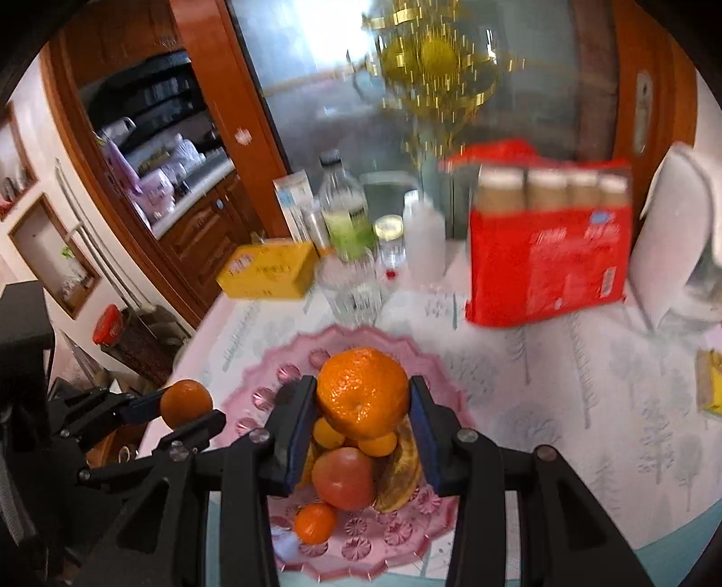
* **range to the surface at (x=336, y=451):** 239 mm
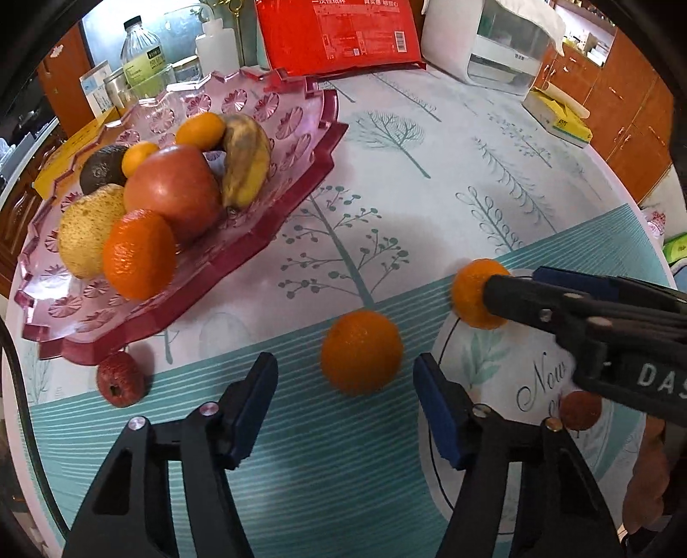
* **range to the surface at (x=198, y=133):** 138 mm
